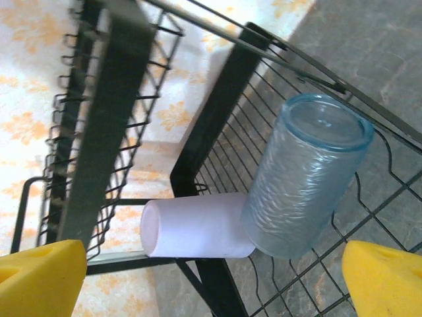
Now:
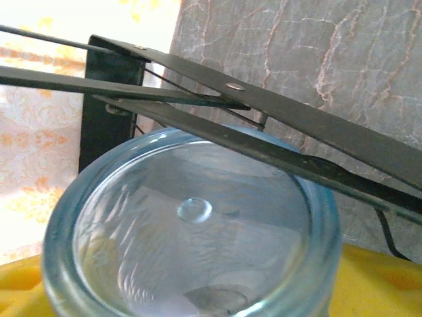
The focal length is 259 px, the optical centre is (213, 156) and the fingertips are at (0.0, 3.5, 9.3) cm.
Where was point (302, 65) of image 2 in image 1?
[377, 77]
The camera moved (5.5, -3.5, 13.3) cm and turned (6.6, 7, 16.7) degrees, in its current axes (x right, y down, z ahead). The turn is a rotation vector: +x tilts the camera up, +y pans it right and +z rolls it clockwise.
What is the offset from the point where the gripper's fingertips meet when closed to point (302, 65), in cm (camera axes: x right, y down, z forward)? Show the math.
Match in image 1: (377, 77)
Lens distortion: small, but the point shifts too little to triangulate reliably
Estimated depth ~ 13.8 cm
Right of the camera = (x - centre x) * depth / focal length = (302 - 213) * 13.8 / 259 = 4.7 cm
Down from the camera = (y - centre y) * depth / focal length = (65 - 156) * 13.8 / 259 = -4.8 cm
From the fingertips = (right, down, depth) - fingertips = (4.7, -4.8, 13.8) - (0.0, 3.5, 9.3) = (4.7, -8.3, 4.5) cm
Between the fingers? no
